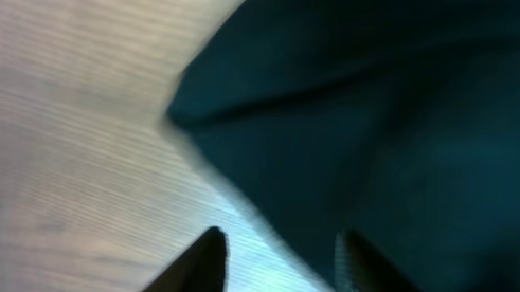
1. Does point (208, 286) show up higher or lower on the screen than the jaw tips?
lower
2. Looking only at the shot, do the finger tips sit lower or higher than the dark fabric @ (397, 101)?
lower
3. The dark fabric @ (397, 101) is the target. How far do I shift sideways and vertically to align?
43 millimetres to the right / 25 millimetres up
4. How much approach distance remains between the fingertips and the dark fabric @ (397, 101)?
roughly 47 millimetres
